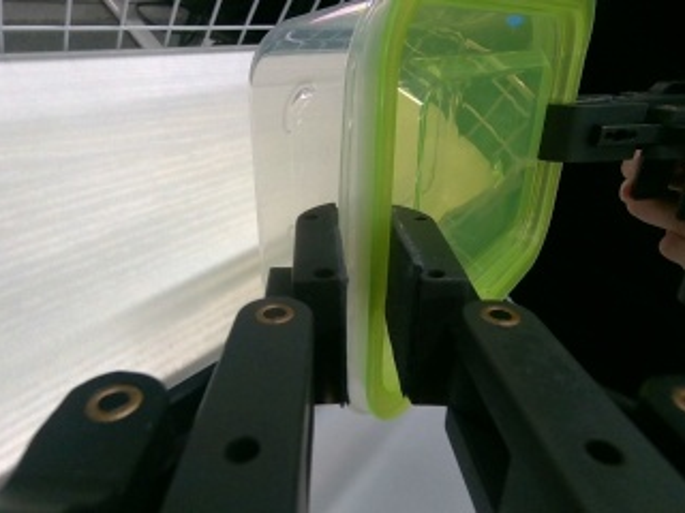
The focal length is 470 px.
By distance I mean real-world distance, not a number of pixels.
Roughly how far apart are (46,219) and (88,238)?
0.029 metres

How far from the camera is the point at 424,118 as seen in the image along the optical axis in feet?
0.594

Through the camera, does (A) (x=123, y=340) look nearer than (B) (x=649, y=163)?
No

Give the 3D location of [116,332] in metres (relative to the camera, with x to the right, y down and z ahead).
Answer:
(-0.153, 0.052, 0.310)

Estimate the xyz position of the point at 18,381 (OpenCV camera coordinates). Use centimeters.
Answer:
(-19.7, 7.6, 27.5)

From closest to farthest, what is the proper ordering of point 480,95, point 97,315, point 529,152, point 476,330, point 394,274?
point 476,330, point 394,274, point 480,95, point 529,152, point 97,315

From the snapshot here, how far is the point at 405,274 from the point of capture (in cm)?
8.9

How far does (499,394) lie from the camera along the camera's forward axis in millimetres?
62

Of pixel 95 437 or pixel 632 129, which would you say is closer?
pixel 95 437

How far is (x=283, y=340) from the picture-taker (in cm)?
6.7

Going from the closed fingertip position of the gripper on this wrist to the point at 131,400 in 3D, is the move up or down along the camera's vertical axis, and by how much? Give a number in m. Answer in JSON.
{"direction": "down", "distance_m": 0.023}

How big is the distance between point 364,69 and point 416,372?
6.0 cm

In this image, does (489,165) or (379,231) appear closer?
(379,231)

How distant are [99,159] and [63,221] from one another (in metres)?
0.054

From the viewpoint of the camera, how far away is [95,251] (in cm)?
31.6

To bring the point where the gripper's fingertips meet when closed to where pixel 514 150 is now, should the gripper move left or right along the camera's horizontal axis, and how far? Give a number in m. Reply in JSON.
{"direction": "right", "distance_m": 0.075}

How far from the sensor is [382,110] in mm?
95

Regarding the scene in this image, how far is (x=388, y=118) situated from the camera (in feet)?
0.314

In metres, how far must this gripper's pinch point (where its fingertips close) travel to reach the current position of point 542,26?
0.143

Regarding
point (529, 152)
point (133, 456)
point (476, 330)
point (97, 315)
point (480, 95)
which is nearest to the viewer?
point (133, 456)

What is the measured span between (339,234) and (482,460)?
0.051 metres

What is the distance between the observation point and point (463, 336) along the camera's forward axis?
0.075m

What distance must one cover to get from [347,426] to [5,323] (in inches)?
10.15

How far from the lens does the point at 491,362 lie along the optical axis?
6.5 cm

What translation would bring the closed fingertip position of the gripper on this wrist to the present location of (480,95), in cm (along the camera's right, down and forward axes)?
(5.3, -6.0, 7.8)

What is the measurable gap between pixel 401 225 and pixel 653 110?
0.545 feet

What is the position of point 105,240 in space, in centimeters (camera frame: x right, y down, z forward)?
(-16.6, -1.1, 32.2)
